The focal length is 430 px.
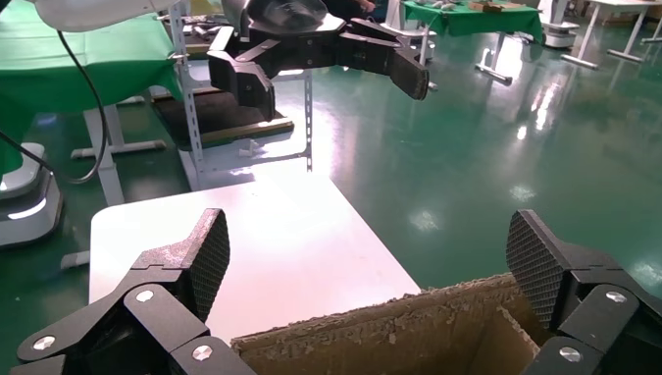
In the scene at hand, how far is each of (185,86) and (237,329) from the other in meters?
1.017

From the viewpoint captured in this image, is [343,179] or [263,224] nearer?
[263,224]

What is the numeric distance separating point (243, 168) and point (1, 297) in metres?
1.011

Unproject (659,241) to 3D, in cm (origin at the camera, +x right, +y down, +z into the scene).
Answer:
(165.9, 27.5, 210.2)

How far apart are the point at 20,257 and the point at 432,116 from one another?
2.827 meters

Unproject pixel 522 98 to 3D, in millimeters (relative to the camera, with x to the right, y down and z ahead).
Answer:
(1725, -801, 3825)

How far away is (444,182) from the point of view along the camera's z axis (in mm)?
2606

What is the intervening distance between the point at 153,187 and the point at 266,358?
6.573 ft

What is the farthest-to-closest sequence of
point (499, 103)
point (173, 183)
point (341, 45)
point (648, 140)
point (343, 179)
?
1. point (499, 103)
2. point (648, 140)
3. point (343, 179)
4. point (173, 183)
5. point (341, 45)

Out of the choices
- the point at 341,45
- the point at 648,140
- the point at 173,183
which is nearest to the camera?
the point at 341,45

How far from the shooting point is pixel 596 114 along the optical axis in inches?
140.85

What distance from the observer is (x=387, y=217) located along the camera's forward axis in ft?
7.596

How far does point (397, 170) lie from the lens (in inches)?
107.66

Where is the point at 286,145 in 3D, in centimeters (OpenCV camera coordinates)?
(-19.9, -18.9, 195.0)

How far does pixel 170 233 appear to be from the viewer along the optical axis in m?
0.939

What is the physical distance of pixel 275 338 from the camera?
0.390 metres

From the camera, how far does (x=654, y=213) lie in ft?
7.591

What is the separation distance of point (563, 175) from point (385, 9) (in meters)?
3.705

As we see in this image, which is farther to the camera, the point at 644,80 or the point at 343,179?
the point at 644,80

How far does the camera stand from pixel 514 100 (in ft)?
12.323

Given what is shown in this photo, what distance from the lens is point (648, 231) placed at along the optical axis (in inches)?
85.69

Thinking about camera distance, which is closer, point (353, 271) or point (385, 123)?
point (353, 271)

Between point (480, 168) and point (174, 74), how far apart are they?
200.6 centimetres
